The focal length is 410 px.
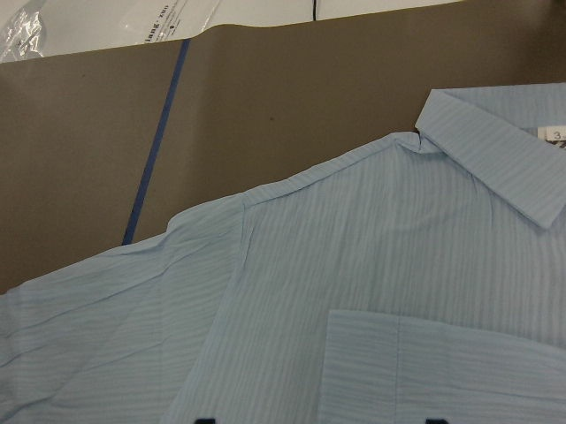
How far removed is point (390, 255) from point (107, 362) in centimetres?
23.7

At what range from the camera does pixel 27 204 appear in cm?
42.4

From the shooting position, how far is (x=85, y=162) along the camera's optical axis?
42.5 centimetres

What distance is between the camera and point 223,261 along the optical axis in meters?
0.332

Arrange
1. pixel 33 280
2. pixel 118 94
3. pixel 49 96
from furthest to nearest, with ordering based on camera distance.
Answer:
pixel 49 96, pixel 118 94, pixel 33 280

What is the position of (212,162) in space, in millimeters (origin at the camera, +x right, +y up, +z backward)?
(-66, 44, -377)

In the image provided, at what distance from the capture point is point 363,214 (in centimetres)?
31.4

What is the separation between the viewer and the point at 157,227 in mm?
366

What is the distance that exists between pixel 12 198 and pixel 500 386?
1.559ft

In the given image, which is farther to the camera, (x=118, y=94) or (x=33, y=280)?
(x=118, y=94)

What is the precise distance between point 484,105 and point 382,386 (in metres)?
0.224

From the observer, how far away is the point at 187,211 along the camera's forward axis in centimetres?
36.2

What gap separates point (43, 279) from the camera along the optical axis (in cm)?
37.4

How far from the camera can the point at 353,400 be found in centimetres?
26.4

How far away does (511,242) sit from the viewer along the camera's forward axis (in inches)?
10.87

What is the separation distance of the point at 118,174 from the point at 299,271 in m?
0.215

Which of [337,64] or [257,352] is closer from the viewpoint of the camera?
[257,352]

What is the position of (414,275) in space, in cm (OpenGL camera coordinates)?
(9.1, -4.5, -28.6)

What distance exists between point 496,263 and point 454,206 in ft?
0.161

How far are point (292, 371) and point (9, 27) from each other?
28.96 inches

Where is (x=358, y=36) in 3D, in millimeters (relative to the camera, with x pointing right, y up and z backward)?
(71, 165, -388)

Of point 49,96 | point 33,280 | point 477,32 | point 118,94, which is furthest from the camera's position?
point 49,96

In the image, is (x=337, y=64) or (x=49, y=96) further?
(x=49, y=96)
